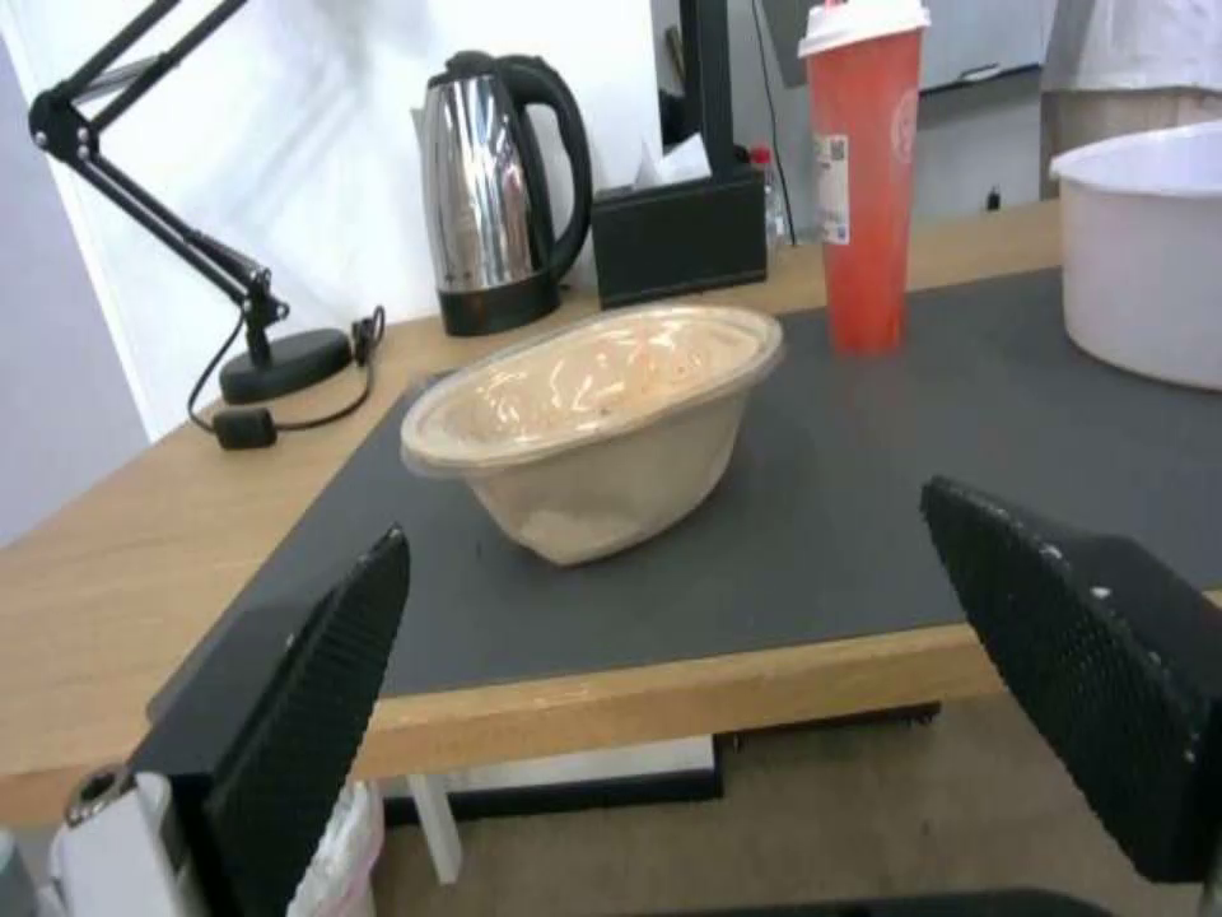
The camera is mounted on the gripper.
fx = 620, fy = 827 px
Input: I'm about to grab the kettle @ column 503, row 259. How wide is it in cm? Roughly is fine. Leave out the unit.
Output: 20
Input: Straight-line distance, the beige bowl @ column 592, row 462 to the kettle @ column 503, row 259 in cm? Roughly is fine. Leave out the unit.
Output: 51
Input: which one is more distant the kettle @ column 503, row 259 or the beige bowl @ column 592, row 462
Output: kettle
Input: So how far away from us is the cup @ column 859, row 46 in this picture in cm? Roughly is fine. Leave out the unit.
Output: 41
